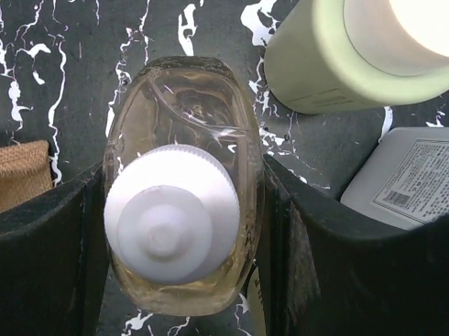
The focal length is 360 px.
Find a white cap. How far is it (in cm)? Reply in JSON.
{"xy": [171, 214], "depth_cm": 8.4}
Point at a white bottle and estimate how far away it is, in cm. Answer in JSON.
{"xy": [425, 173], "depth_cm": 18.6}
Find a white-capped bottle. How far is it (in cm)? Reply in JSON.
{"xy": [183, 161], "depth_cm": 8.8}
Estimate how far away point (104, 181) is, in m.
0.118
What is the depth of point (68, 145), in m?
0.256
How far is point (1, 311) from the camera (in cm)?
6.2
